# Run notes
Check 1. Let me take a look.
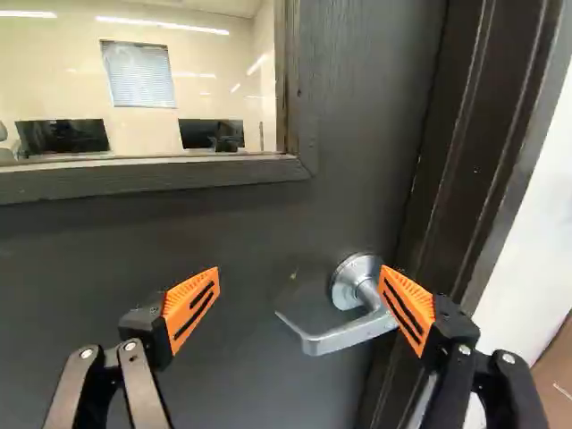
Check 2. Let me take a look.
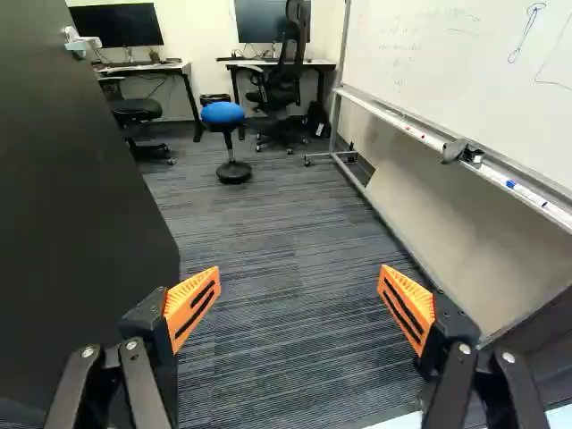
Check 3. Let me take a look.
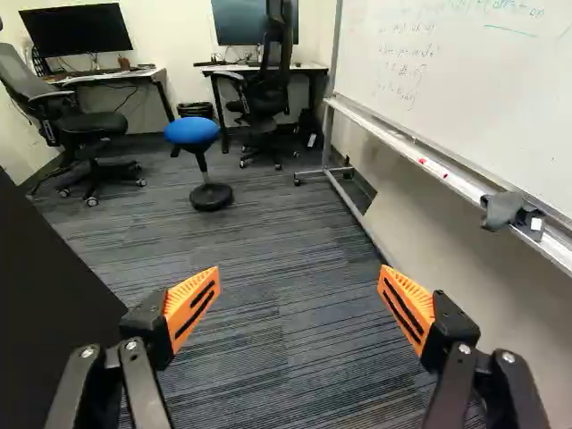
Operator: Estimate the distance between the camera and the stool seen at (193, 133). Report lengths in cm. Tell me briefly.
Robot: 125.2 cm from the camera.
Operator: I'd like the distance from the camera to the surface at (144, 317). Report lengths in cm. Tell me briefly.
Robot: Its depth is about 11.5 cm.
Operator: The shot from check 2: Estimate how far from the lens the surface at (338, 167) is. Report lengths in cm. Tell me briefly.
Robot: Close to 216.1 cm.
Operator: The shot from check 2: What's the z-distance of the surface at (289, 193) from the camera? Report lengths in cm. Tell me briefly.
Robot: Roughly 179.2 cm.
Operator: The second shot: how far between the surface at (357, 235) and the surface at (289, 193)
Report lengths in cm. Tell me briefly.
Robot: Looks like 68.1 cm.
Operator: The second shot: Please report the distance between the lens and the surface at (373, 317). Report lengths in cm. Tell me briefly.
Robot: Roughly 100.4 cm.
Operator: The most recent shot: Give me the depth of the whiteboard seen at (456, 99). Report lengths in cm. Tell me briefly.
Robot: Its depth is about 65.0 cm.
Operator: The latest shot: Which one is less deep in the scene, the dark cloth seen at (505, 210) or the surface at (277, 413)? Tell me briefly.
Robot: Looks like the dark cloth seen at (505, 210).
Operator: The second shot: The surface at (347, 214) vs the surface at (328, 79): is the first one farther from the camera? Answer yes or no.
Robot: no
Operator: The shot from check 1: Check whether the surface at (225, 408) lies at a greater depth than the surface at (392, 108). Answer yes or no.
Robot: yes
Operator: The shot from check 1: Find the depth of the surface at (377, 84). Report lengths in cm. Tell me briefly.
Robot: Estimated at 20.5 cm.
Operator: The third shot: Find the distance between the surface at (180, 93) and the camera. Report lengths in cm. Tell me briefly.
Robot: About 246.1 cm.
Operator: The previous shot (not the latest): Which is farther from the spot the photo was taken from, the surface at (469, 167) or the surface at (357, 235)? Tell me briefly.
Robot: Probably the surface at (357, 235).
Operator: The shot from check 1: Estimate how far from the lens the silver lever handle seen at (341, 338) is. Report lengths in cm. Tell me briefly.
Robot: 20.9 cm or so.
